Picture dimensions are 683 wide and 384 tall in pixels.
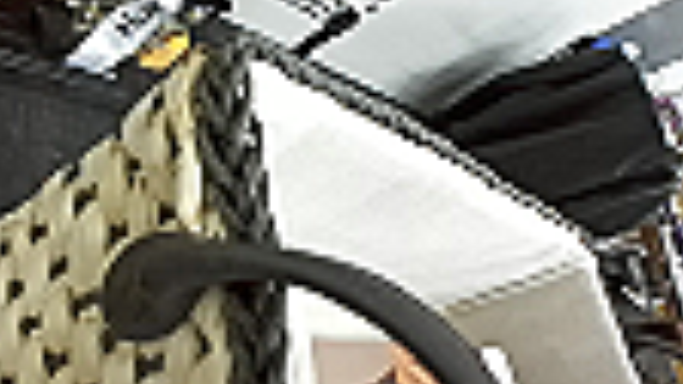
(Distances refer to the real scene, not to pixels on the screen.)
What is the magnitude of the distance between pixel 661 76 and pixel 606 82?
95.3 centimetres

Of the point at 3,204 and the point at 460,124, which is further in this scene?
the point at 460,124

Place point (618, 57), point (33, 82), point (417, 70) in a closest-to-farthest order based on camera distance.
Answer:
point (33, 82)
point (618, 57)
point (417, 70)

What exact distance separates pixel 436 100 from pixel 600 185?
79.9cm

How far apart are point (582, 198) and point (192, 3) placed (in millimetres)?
1053

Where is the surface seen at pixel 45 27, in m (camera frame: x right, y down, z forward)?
(-0.449, -0.250, 0.872)

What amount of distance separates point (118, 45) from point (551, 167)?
1086 millimetres

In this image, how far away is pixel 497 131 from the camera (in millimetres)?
1619

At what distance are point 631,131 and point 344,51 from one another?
85.0cm

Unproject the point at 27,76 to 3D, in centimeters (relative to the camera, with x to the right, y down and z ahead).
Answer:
(-60.4, -22.2, 110.0)

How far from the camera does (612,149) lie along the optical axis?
4.502 ft

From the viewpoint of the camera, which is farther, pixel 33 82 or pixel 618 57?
pixel 618 57

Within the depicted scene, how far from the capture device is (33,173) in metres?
1.037

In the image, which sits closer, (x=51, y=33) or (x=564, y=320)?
(x=564, y=320)

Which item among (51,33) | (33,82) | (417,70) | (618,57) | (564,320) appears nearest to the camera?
(564,320)

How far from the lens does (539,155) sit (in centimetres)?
148.8

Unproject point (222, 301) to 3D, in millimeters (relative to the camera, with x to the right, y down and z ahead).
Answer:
(-28, 26, 128)

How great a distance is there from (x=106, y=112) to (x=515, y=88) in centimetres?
111.2

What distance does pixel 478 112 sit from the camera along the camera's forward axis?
1.706 meters

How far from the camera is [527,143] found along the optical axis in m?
1.516

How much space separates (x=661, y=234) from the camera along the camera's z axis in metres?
1.655

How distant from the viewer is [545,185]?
145.4 cm

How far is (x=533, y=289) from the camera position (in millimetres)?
411
